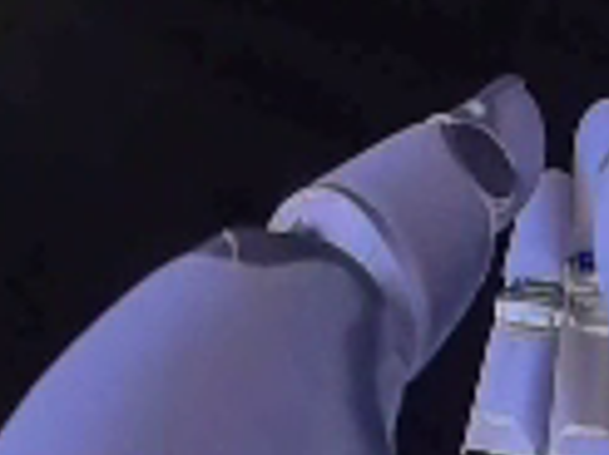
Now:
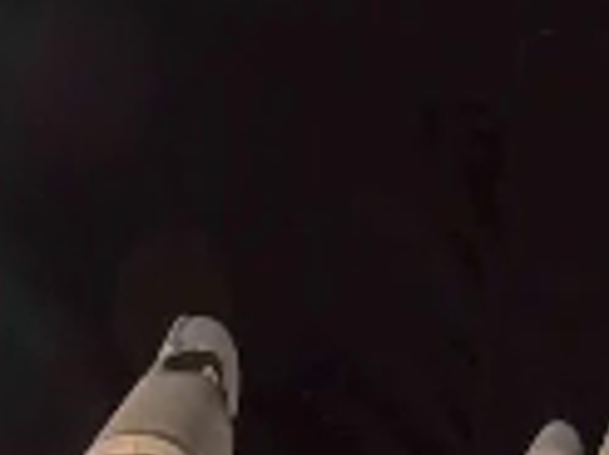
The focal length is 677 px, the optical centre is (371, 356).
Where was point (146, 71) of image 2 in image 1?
[83, 134]
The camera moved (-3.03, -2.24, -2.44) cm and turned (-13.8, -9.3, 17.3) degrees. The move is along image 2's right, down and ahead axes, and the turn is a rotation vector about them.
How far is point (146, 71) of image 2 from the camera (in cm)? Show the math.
Same point in image 1: (83, 134)
Lens distortion: too large to triangulate
Estimated depth ≈ 82.9 cm
